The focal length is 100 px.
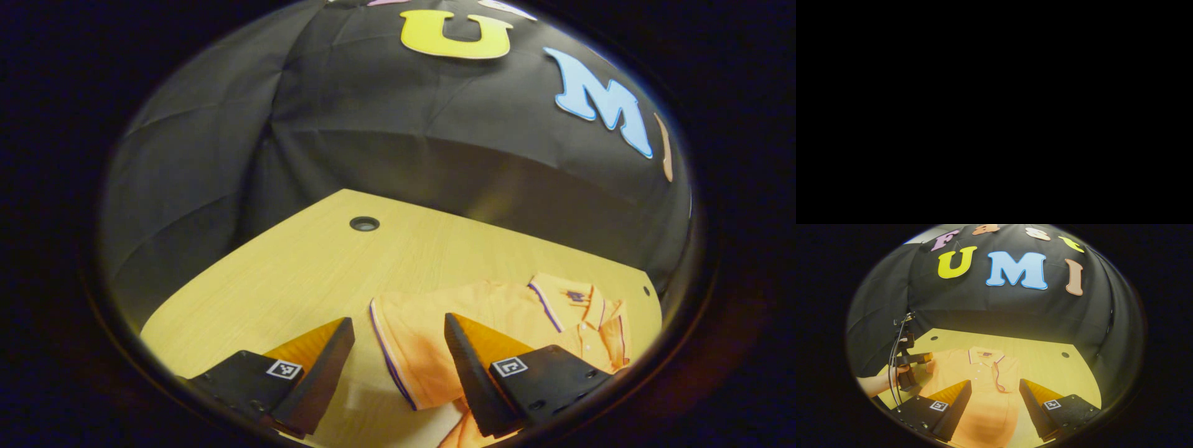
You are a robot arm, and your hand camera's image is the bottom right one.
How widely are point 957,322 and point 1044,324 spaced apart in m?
0.575

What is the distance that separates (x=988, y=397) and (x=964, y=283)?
0.676 metres

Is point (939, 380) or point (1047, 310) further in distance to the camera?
point (1047, 310)

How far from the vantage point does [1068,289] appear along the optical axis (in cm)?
40.3

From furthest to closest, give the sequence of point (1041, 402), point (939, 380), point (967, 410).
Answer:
point (939, 380), point (967, 410), point (1041, 402)

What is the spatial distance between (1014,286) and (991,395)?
1.949 ft

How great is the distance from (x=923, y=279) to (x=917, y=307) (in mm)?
292

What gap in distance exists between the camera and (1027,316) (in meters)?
0.552

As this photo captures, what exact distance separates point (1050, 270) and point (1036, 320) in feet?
1.231

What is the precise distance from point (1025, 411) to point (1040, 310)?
1.841ft

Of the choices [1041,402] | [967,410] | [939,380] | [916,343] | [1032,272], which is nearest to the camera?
[1041,402]

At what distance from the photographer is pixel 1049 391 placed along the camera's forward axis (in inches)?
3.72

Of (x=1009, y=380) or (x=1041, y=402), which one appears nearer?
(x=1041, y=402)

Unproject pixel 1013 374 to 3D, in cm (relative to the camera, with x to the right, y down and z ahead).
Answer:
(7.1, 15.5, 35.3)

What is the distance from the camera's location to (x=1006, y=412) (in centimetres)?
22.0

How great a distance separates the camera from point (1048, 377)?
335 mm

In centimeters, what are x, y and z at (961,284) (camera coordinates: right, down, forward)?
(-21.0, -38.6, 52.3)

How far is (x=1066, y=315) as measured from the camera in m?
0.495

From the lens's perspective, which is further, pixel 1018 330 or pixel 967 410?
pixel 1018 330

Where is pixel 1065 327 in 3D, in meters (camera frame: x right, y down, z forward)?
(0.467, -0.078, 0.532)

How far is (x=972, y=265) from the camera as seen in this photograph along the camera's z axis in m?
0.452

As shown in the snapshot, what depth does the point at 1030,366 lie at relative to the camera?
396mm

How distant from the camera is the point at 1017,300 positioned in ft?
1.701
